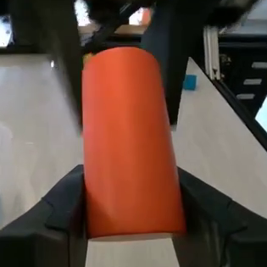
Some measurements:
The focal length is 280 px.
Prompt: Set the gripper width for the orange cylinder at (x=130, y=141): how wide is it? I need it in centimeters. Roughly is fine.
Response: Around 3 centimeters.

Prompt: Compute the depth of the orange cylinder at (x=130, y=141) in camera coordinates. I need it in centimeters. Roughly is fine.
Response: Around 8 centimeters.

